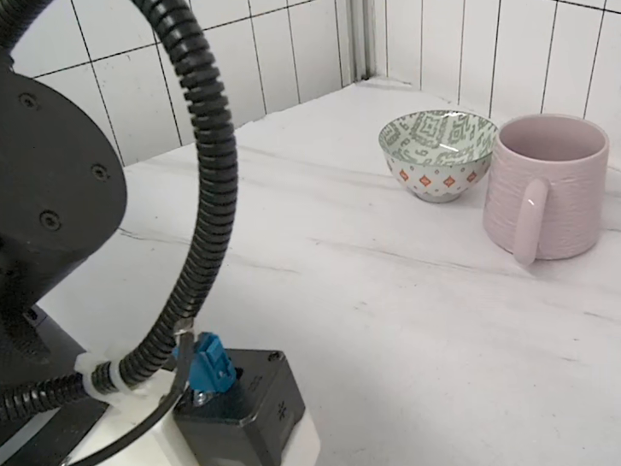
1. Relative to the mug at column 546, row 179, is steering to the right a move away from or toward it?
Toward
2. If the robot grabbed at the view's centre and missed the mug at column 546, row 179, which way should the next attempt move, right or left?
Right
